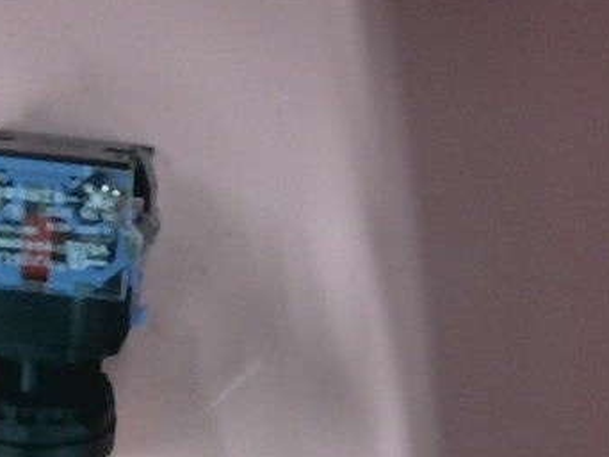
How far off is the surface at (570, 443) from the surface at (417, 29) (cm)? Roughly is fine. Reply in plain English. -> Straight-line distance, the surface at (417, 29) to the surface at (570, 443): 10 cm.
How far away from the viewer does the surface at (570, 443) sit (cm)? Roughly is fine. Reply in plain English. -> The distance between the lens and the surface at (570, 443) is 19 cm.
Quick check: how far is the surface at (275, 274) from the surface at (408, 308) (cm)? Roughly is fine. Reply in plain English. -> The real-world distance between the surface at (275, 274) and the surface at (408, 308) is approximately 3 cm.
How far does the surface at (364, 264) sit from the surface at (253, 399) (cm)? Roughly is fine. Reply in plain English. -> Taking depth into account, the surface at (253, 399) and the surface at (364, 264) are 4 cm apart.
does the surface at (275, 274) sit further than 28 cm away from the lens
True or false? -> false
What's the distance from my viewpoint to the surface at (437, 61) (cm)? Roughly is fine. Reply in plain English. -> The camera sees the surface at (437, 61) at a depth of 17 cm.
